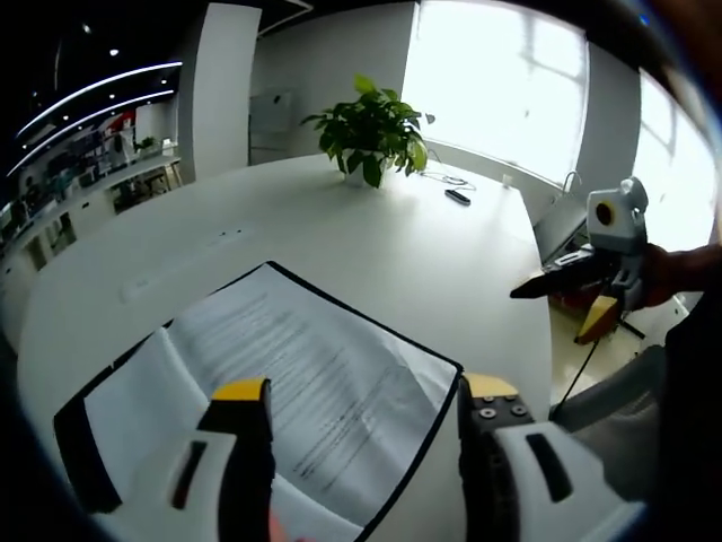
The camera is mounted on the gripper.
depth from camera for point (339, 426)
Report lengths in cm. 16.9
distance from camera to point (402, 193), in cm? 74.8
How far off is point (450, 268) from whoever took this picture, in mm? 407
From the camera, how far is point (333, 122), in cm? 64.5
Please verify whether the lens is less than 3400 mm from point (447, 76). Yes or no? yes
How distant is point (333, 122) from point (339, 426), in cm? 77.1
